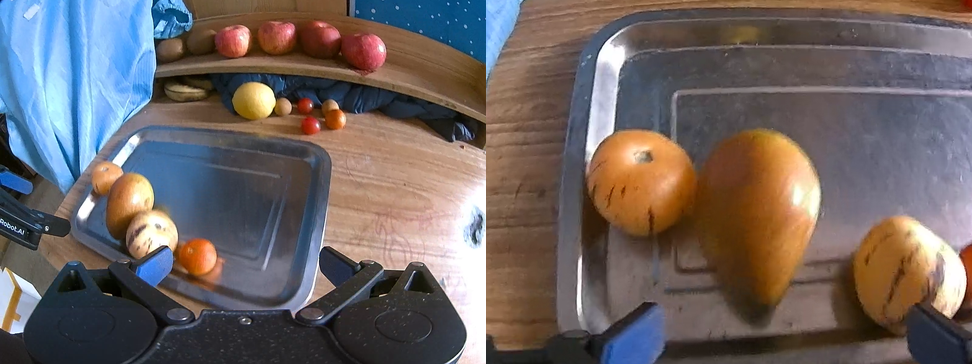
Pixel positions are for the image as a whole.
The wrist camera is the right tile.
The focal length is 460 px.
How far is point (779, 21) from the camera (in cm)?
25.9
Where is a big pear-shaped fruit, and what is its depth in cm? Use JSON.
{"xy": [760, 216], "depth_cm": 17.4}
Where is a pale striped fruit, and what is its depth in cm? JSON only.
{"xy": [904, 265], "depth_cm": 17.5}
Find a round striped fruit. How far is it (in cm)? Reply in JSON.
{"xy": [639, 181], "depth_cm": 18.0}
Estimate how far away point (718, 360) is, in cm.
18.0
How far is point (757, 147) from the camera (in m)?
0.182
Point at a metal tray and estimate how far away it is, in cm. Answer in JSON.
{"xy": [904, 47], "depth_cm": 27.9}
